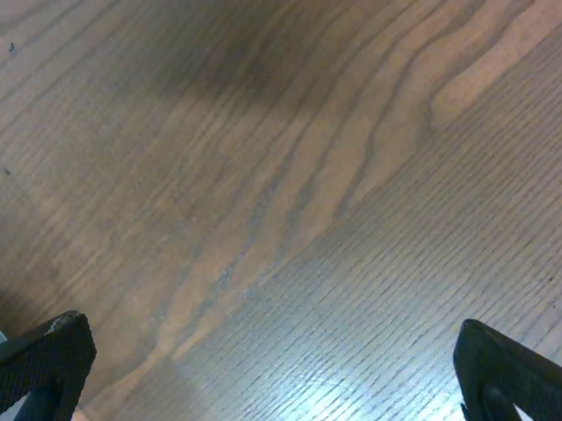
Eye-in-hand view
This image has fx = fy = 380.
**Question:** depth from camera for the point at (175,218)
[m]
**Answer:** 0.248 m

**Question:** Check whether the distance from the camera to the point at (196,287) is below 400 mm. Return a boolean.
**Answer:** true

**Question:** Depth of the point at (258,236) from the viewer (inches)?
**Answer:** 9.5 in

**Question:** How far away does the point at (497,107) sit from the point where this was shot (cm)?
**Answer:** 22.6 cm

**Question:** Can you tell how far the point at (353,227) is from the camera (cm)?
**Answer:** 23.6 cm

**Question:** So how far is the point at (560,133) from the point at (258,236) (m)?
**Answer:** 0.187 m

